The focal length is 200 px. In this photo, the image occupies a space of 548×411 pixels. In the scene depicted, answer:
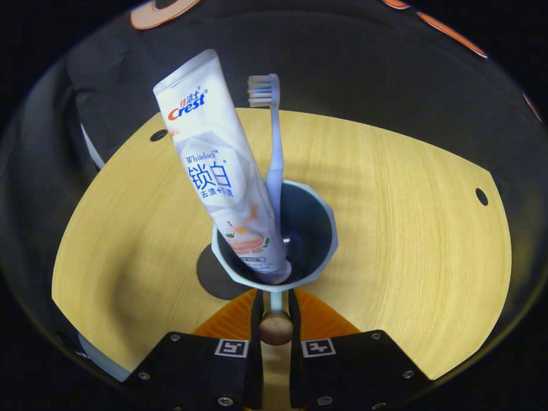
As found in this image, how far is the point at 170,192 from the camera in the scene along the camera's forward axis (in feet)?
0.84

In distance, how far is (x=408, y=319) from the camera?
0.15 m

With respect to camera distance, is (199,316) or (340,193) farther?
(340,193)

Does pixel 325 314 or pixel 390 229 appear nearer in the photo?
pixel 325 314

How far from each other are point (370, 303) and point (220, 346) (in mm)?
177

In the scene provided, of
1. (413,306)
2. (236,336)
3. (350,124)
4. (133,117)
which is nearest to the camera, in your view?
(236,336)

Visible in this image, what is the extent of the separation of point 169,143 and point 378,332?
41.5 cm

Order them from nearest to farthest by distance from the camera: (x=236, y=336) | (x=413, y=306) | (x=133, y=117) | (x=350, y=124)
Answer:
1. (x=236, y=336)
2. (x=413, y=306)
3. (x=350, y=124)
4. (x=133, y=117)

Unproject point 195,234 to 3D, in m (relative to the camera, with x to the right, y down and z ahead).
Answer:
(-0.097, 0.040, 0.222)

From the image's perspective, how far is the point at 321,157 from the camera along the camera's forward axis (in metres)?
0.27

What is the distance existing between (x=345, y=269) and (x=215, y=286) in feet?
0.48

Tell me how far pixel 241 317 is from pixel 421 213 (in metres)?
0.27

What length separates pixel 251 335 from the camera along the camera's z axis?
76 millimetres

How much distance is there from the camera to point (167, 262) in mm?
204

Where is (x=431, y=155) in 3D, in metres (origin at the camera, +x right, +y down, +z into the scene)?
(0.307, -0.112, 0.266)

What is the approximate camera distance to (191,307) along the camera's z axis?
0.18m

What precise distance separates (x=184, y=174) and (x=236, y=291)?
0.678 ft

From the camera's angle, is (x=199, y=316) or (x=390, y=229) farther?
(x=390, y=229)

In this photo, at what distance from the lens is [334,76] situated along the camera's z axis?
265 mm

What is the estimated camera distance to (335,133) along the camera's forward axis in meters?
0.30

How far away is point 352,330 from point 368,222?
16.9 centimetres

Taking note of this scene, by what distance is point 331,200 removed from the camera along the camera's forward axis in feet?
0.77

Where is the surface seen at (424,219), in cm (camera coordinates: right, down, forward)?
(21.3, 2.1, 20.9)
